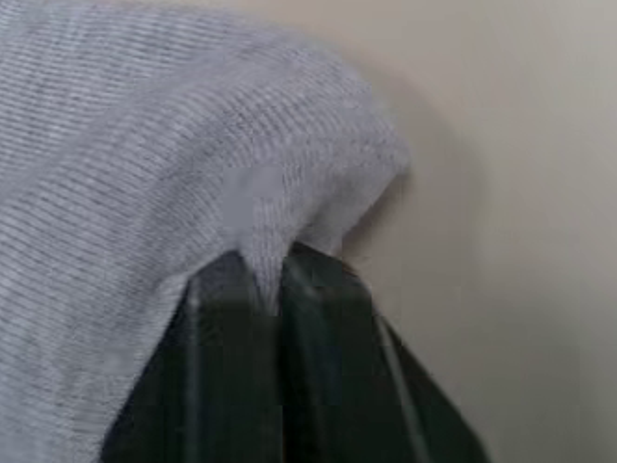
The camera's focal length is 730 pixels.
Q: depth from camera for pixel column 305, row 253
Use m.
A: Roughly 0.091 m.
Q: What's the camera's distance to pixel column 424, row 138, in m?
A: Roughly 0.108 m.
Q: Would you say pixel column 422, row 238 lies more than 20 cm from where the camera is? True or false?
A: False.
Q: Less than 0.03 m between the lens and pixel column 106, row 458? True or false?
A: False.
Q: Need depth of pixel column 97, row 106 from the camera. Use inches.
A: Roughly 4.6 in.
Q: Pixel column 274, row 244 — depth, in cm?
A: Roughly 9.1 cm.
